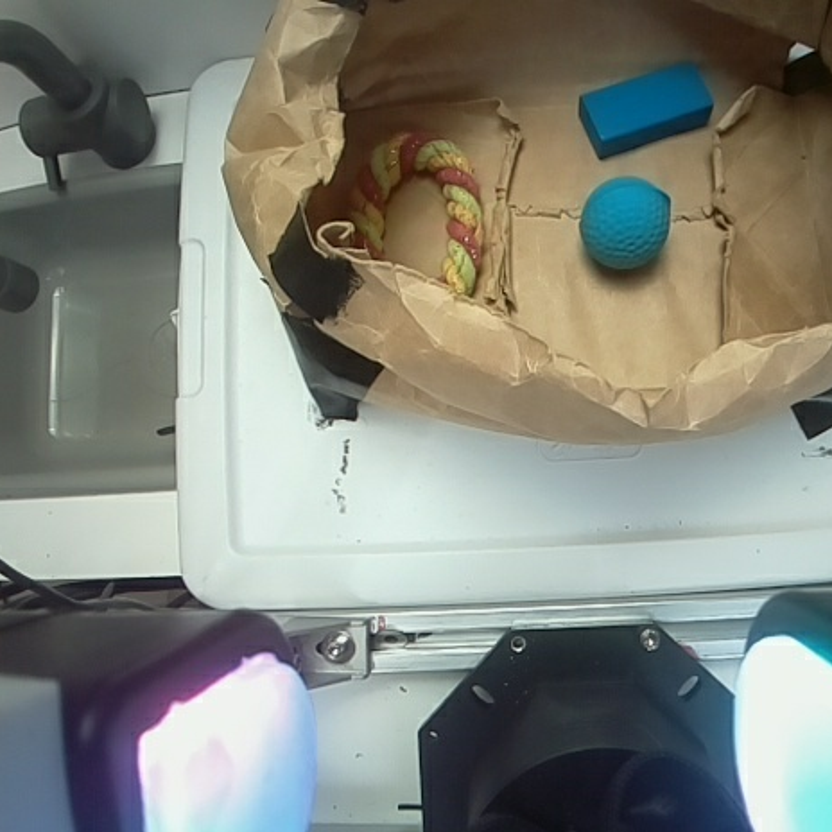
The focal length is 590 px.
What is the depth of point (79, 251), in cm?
34.2
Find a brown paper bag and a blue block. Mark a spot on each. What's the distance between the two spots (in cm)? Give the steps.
Brown paper bag: pixel (813, 241), depth ≈ 29.2 cm
Blue block: pixel (666, 103), depth ≈ 28.7 cm
Gap in the image plane ≈ 10.1 cm
Depth gap = 29.2 − 28.7 = 0.5 cm
Straight-line distance = √(gap in the image plane² + depth gap²) = √(10.1² + 0.5²) = 10.1 cm
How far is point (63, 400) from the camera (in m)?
0.339
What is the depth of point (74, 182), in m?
0.320
